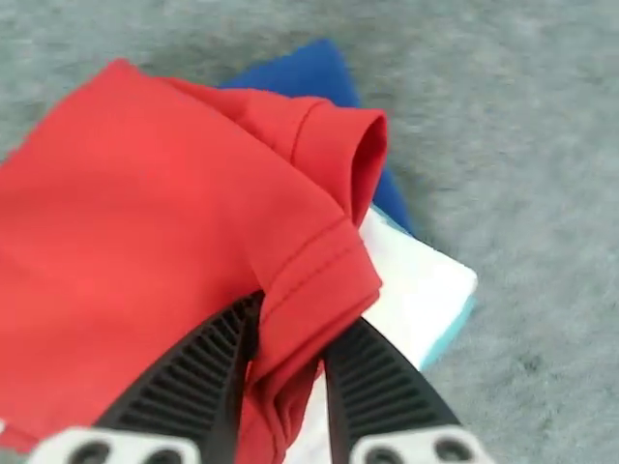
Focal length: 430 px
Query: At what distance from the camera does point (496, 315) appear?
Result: Around 27.3 centimeters.
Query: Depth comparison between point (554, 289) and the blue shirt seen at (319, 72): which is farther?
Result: Probably point (554, 289).
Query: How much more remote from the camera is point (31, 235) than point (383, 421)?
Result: 4.9 centimeters more distance.
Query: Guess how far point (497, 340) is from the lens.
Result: 27.3 centimeters or so.
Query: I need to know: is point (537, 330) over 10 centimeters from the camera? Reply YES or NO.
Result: YES
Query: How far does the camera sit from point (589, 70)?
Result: About 28.8 centimeters from the camera.
